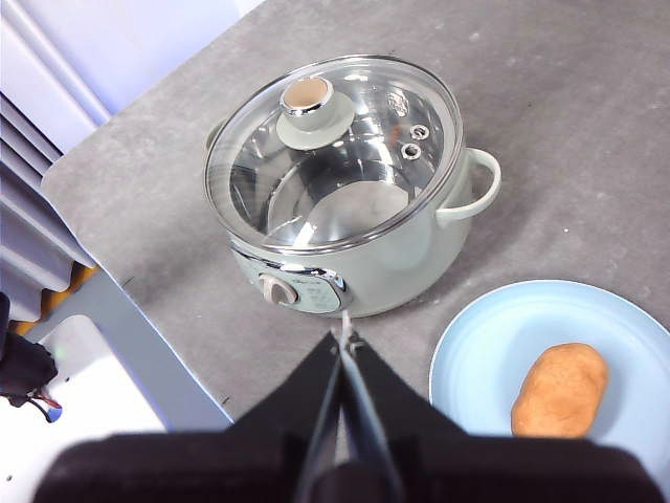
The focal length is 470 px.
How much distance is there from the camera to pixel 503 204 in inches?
19.93

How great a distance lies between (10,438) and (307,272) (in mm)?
425

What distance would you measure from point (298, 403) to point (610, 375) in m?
0.382

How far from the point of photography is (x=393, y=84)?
1.548 ft

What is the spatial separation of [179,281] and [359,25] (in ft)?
1.628

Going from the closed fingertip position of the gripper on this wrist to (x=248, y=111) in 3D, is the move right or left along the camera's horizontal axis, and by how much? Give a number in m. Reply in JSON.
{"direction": "left", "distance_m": 0.093}

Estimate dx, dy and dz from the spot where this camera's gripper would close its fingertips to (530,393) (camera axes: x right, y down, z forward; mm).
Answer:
(137, 80, 215)

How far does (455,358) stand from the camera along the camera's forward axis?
0.419 metres

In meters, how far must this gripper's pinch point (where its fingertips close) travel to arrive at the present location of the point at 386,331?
0.335

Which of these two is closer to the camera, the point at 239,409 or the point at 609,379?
the point at 609,379

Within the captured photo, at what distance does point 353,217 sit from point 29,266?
1334 millimetres

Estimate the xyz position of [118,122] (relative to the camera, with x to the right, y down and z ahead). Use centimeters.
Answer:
(-36.8, -21.0, 77.7)

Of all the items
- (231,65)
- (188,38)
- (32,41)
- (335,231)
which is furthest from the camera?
(188,38)

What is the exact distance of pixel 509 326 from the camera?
16.72 inches

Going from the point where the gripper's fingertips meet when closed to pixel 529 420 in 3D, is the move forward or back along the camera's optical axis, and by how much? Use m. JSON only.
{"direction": "forward", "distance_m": 0.206}

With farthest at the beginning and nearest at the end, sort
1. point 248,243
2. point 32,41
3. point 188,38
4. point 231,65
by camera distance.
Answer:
point 188,38 → point 32,41 → point 231,65 → point 248,243

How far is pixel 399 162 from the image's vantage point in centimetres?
51.3

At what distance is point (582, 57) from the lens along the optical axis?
594 mm

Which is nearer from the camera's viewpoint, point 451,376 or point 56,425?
point 451,376

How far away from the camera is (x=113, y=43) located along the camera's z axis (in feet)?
4.134

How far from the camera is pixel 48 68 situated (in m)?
1.200

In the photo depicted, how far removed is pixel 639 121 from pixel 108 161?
0.711m

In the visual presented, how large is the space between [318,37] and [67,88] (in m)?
0.847

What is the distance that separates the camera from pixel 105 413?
53.9 centimetres

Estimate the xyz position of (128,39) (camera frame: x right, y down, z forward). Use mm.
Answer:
(-579, -568, 1277)

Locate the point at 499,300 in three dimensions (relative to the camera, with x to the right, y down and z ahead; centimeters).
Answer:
(14.2, 4.5, 42.9)

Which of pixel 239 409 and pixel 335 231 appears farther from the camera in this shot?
pixel 335 231
